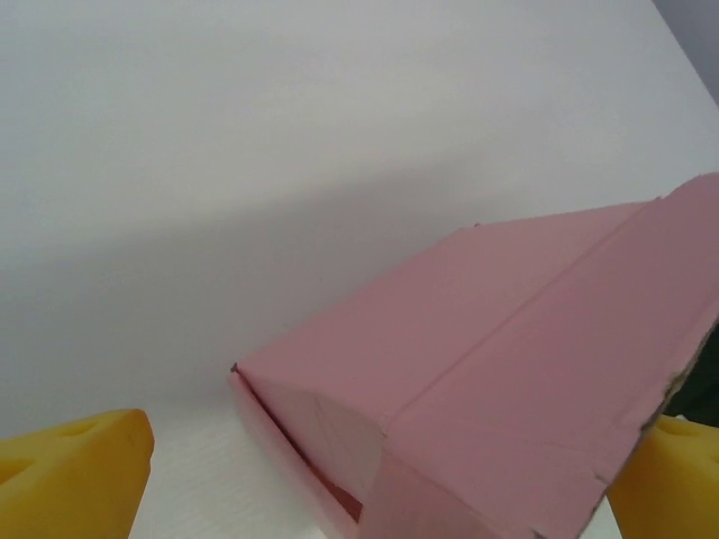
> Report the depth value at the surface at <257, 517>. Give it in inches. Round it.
7 inches
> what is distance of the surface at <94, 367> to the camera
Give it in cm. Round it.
18 centimeters
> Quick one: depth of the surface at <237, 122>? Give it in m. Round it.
0.25 meters
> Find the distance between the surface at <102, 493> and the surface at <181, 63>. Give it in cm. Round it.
24 centimeters
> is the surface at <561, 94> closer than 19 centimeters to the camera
No
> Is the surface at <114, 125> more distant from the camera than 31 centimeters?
No
